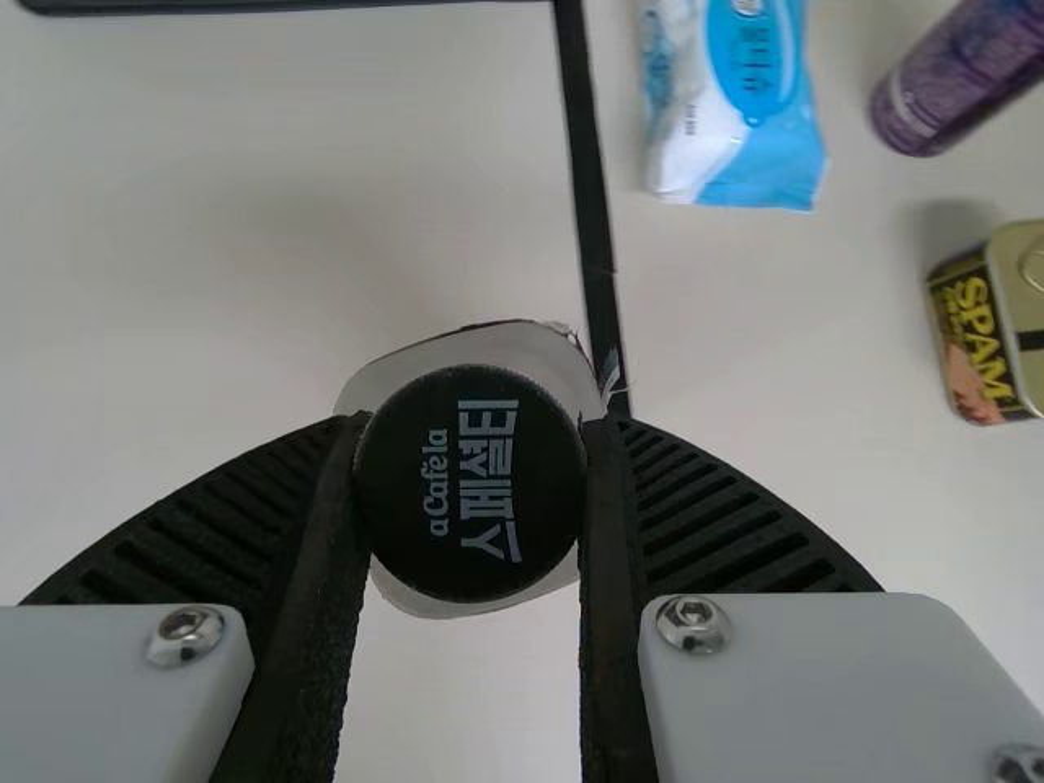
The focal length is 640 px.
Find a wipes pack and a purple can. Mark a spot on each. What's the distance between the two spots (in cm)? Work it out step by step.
Wipes pack: pixel (734, 139), depth ≈ 31.0 cm
Purple can: pixel (981, 57), depth ≈ 29.9 cm
Offset in the image plane ≈ 11.8 cm
Depth offset = 31.0 - 29.9 = 1.1 cm
Straight-line distance = √(offset in the image plane² + depth offset²) = √(11.8² + 1.1²) = 11.9 cm
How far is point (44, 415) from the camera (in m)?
0.313
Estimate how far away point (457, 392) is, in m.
0.099
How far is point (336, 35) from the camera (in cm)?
35.3
